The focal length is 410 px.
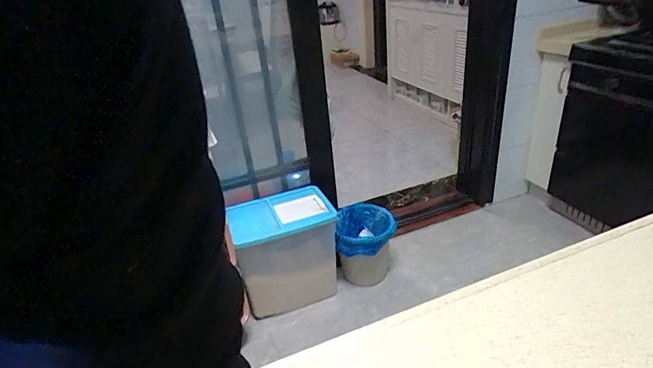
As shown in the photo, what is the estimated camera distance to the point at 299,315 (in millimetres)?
1685

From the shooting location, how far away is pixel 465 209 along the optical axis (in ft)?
6.930

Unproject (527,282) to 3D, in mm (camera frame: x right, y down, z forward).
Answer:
(267, 131, 547)

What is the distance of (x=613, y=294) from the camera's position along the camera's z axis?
0.519m

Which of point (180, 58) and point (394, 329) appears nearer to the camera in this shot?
point (180, 58)

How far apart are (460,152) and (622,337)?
2128 mm

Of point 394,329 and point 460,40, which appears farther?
point 460,40

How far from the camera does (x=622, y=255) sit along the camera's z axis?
58.0cm

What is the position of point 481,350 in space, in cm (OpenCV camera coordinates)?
(17.5, 18.8, 46.5)

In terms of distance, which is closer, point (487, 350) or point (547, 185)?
point (487, 350)

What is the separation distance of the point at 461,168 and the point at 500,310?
6.831ft

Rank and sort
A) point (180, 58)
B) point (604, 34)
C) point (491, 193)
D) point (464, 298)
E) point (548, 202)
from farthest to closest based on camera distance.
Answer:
1. point (491, 193)
2. point (548, 202)
3. point (604, 34)
4. point (464, 298)
5. point (180, 58)

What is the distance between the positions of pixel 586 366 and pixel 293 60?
144.6cm

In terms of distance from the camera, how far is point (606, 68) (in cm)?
142.1

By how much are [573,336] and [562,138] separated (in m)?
1.686

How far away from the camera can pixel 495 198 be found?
2227mm

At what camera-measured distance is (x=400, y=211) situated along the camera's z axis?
2231 millimetres

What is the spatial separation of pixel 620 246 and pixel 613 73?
109.3cm

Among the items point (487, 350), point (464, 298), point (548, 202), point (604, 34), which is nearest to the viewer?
point (487, 350)

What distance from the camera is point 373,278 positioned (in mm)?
1678

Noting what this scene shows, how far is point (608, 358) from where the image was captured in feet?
1.455

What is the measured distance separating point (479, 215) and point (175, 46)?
206.5cm

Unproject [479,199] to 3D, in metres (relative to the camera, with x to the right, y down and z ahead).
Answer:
(0.861, 0.087, 2.320)
